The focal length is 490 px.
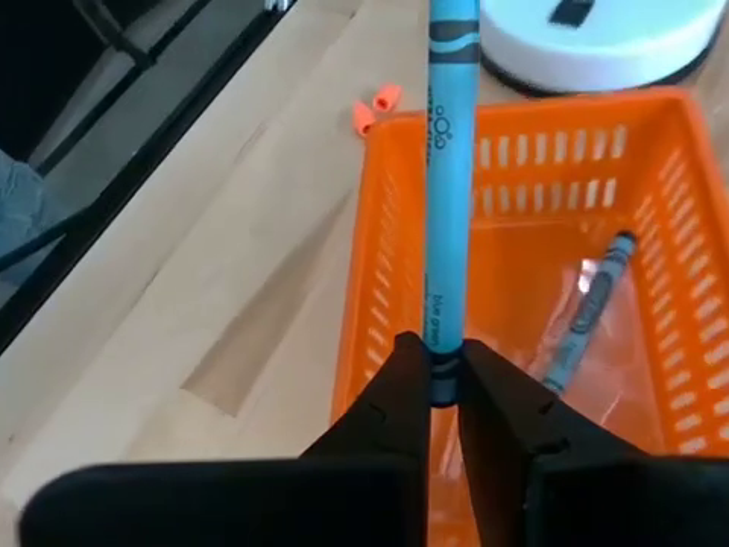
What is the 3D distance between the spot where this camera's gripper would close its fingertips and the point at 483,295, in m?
0.098

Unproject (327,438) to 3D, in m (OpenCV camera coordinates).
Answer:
(-0.005, 0.021, 0.063)

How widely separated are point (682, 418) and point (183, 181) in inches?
10.29

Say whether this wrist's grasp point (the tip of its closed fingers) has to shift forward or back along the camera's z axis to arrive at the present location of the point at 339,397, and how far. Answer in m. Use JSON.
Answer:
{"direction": "forward", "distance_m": 0.029}

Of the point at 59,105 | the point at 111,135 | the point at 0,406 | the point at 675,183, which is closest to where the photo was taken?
the point at 675,183

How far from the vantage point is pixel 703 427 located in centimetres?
13.6

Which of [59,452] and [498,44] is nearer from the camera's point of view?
[59,452]

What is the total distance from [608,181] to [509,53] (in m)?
0.093

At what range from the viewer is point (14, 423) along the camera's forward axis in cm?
23.0

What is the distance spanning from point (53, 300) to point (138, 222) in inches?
2.21

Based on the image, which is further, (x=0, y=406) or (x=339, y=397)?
(x=0, y=406)

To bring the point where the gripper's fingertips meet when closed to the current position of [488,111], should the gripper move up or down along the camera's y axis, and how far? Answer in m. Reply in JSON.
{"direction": "up", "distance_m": 0.077}

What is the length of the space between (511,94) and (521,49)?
0.083 ft

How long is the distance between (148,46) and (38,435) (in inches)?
76.99

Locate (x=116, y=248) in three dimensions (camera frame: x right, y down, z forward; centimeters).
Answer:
(-13.0, -1.3, 26.9)

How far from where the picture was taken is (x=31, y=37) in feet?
5.321

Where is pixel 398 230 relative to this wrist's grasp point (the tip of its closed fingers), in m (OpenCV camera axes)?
(-0.006, -0.035, 0.081)

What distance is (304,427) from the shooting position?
19.5 cm

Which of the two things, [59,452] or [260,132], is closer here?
[59,452]

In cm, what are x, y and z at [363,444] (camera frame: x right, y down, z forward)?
(0.0, 2.1, 6.0)

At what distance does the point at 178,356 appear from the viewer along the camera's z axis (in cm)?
22.6

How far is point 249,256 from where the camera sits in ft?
0.801

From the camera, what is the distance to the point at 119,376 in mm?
228

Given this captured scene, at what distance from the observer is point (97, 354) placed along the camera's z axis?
23.7 cm

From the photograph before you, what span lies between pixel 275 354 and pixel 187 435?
47 millimetres

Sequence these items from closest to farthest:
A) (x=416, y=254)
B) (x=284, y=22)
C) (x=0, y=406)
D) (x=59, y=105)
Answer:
(x=416, y=254)
(x=0, y=406)
(x=284, y=22)
(x=59, y=105)

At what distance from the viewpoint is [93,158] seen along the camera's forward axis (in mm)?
1583
